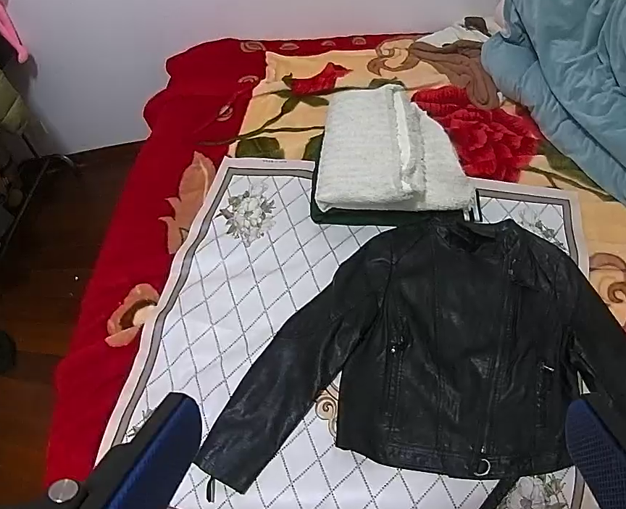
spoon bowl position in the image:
can't see any spoon bowl
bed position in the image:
[117, 311]
